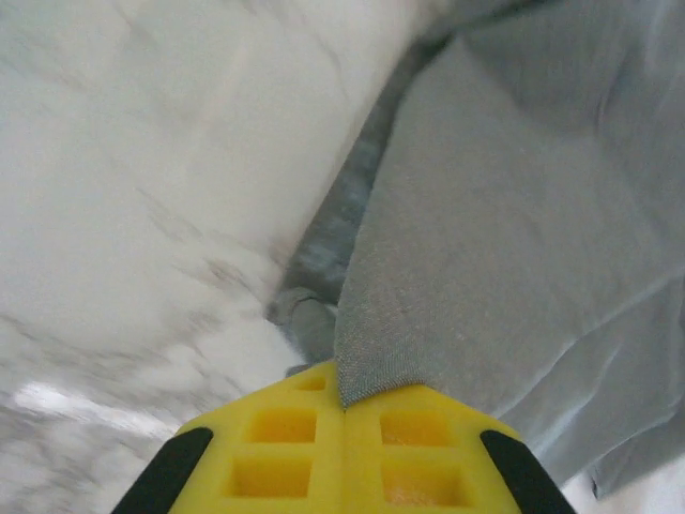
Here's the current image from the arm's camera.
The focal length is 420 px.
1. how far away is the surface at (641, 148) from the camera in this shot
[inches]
It's 12.3 in away.
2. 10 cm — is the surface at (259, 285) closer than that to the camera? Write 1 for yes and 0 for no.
0
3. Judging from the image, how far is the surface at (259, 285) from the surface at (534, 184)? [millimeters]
Estimated: 196 mm.
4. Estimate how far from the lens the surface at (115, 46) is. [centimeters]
It's roughly 20.0 cm from the lens.
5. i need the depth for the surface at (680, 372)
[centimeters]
Maybe 36.7 cm.
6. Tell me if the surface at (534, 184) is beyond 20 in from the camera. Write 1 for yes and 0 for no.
0
